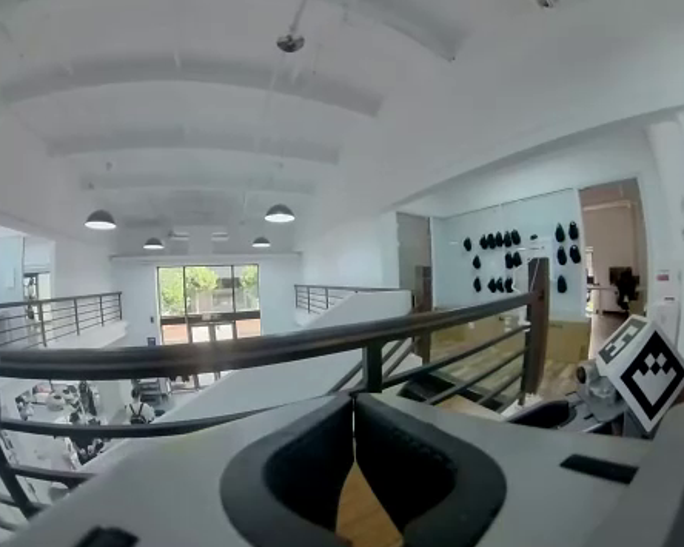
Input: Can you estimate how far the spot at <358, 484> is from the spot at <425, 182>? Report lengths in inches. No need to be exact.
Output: Roughly 112 in
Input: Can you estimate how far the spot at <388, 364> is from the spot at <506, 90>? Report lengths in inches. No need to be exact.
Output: Roughly 121 in
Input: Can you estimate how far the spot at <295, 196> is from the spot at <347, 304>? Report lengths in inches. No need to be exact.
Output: Roughly 160 in
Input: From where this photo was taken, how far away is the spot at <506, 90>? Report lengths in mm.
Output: Roughly 1530 mm
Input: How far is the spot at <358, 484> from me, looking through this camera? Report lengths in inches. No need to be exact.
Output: Roughly 15 in
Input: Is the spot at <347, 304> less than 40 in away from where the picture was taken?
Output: No
